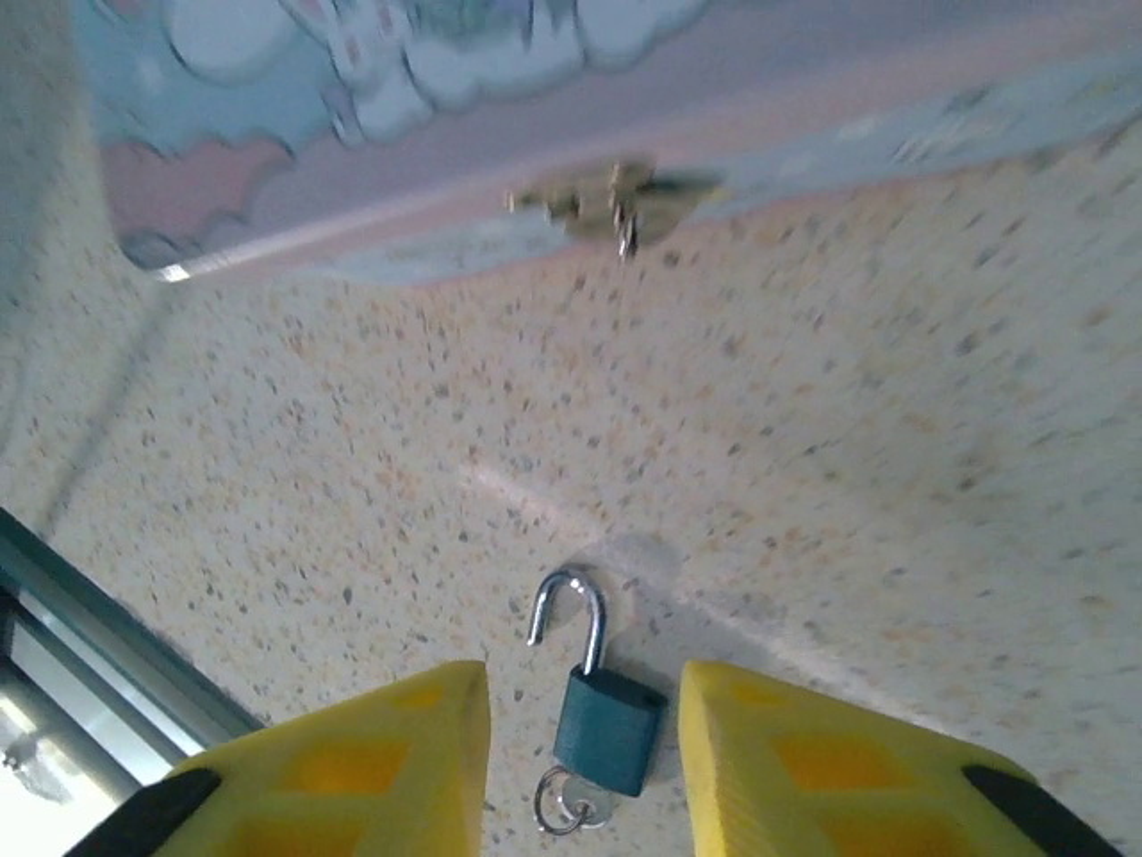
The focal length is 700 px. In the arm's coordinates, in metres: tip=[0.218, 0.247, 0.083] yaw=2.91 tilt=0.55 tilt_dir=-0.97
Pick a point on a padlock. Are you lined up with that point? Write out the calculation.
Padlock: pixel (612, 715)
Going straight down, the gripper lands at: (718, 555)
Offset right in the picture: about -0.023 m
Offset up in the picture: about -0.038 m
Picture right, in the arm's axes = (cos(yaw), sin(yaw)) = (cos(2.91), sin(2.91)) = (-0.973, 0.230)
Picture up, in the arm's axes = (-sin(yaw), cos(yaw)) = (-0.230, -0.973)
Move = offset right * picture right + offset up * picture up = -0.023 * (-0.973, 0.230) + (-0.038) * (-0.230, -0.973) = (0.031, 0.032) m
Target = tip + move = (0.218, 0.247) + (0.031, 0.032) = (0.249, 0.279) m
Distance to move = sqrt(0.031^2 + 0.032^2) = 0.045 m
Lined up (within 0.02 m)? 0.045 >= 0.02, so no
